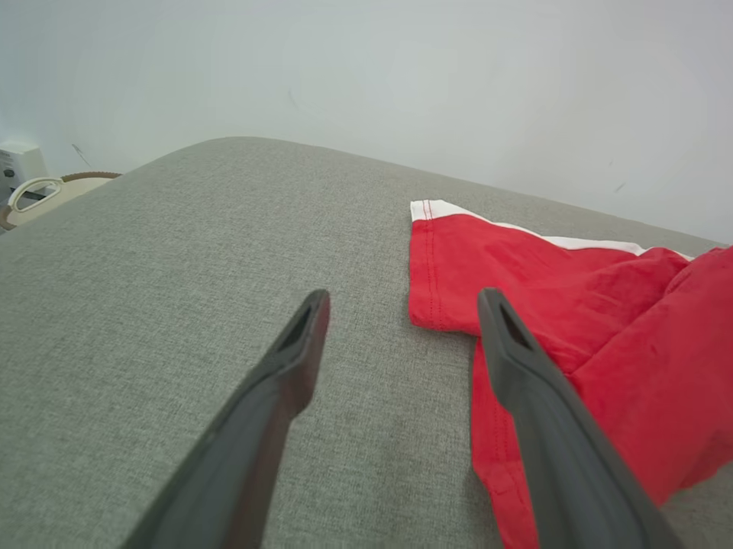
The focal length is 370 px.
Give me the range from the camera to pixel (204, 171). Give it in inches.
14.8
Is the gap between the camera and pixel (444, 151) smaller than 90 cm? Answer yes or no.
yes
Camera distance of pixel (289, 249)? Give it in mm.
265
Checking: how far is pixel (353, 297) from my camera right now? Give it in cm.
23.2
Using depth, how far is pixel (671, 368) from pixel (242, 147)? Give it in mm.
454
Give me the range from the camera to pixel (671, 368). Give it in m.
0.155
